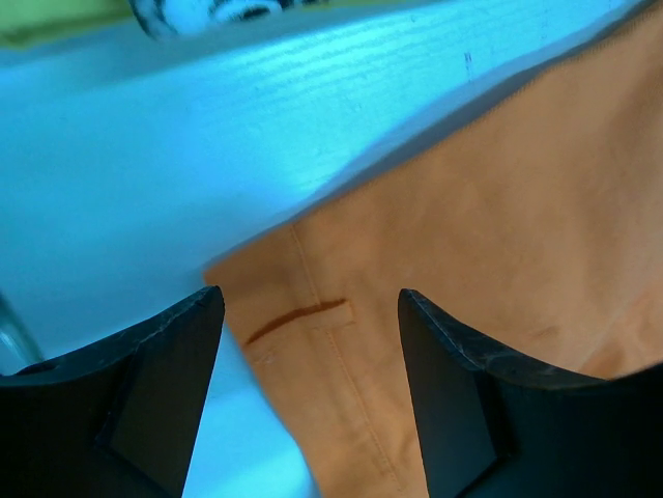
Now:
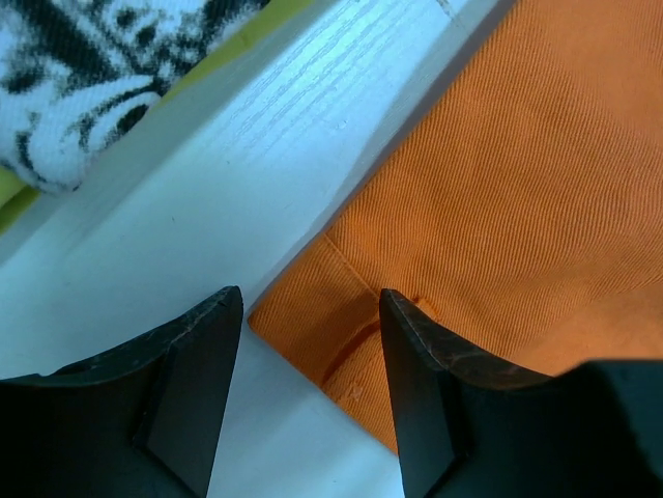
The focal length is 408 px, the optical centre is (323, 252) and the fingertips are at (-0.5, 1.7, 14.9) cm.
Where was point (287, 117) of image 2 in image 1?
[320, 79]
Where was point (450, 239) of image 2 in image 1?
[384, 263]
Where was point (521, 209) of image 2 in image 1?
[443, 259]
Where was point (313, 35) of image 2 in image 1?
[369, 27]
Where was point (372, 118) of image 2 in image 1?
[381, 116]
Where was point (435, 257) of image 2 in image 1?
[368, 274]
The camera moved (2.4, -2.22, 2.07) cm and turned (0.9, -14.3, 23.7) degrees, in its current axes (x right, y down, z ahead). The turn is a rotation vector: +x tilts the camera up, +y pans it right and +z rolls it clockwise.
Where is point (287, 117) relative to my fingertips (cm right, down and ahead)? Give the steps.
In image 1: (320, 79)
Lens distortion: small
With the camera's turn undone = (320, 79) rotated by (-0.9, 14.3, -23.7) degrees = (351, 80)
Disparity in x = 351 - 287 = 64 px
Pixels from centre = 351 - 323 = 28 px
Depth = (focal length * move right - pixels from centre * move ahead) / disparity = (408 * 2.4 - 28 * 2.07) / 64 = (979.2 - 57.96) / 64 = 921.24 / 64 = 14.4 cm
Right of the camera = (x - centre x) * depth / focal length = (287 - 323) * 14.4 / 408 = -1.3 cm
Down from the camera = (y - centre y) * depth / focal length = (117 - 252) * 14.4 / 408 = -4.8 cm
From the fingertips = (right, down, depth) - fingertips = (-1.3, -4.8, 14.4) - (-0.5, 1.7, 14.9) = (-0.8, -6.5, -0.5) cm
Is that point where the fingertips would close? no
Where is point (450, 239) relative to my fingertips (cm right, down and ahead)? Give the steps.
In image 1: (384, 263)
Lens distortion: small
With the camera's turn undone = (384, 263) rotated by (-0.9, 14.3, -23.7) degrees = (492, 221)
Disparity in x = 492 - 450 = 42 px
Pixels from centre = 492 - 323 = 169 px
Depth = (focal length * move right - pixels from centre * move ahead) / disparity = (408 * 2.4 - 169 * 2.07) / 42 = (979.2 - 349.83) / 42 = 629.37 / 42 = 15.0 cm
Right of the camera = (x - centre x) * depth / focal length = (450 - 323) * 15.0 / 408 = 4.7 cm
Down from the camera = (y - centre y) * depth / focal length = (239 - 252) * 15.0 / 408 = -0.5 cm
From the fingertips = (right, down, depth) - fingertips = (4.7, -0.5, 15.0) - (-0.5, 1.7, 14.9) = (5.2, -2.2, 0.1) cm
Is that point where the fingertips would close? no
